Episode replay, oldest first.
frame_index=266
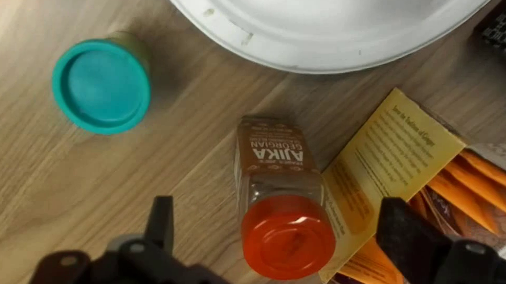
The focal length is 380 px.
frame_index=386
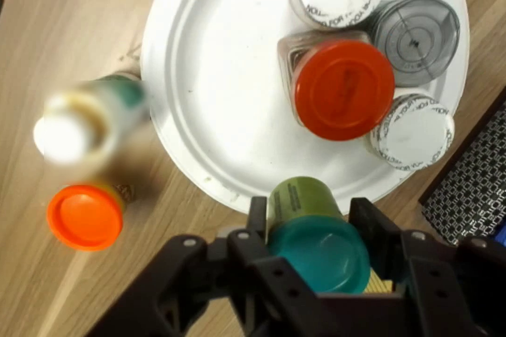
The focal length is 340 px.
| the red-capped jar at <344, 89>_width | 0.04 m. |
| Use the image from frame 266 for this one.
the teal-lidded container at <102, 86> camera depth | 0.20 m. |
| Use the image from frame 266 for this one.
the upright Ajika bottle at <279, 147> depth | 0.22 m. |
